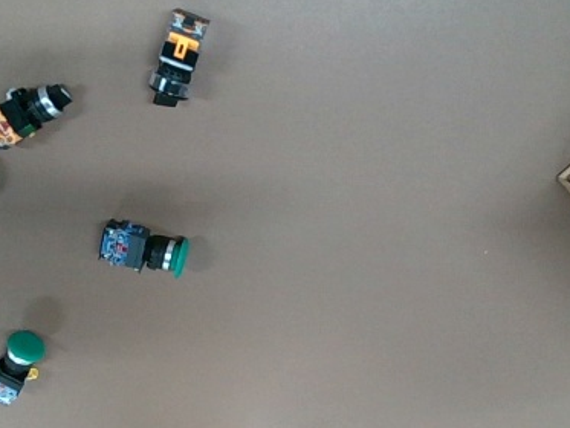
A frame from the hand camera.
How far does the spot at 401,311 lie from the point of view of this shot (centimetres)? 60.4 cm
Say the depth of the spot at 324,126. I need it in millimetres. 536 mm
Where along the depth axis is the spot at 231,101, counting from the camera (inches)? 20.6 in
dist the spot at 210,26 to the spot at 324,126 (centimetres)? 12.9 cm
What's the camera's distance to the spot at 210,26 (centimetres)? 50.1 cm
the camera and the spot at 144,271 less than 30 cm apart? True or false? false
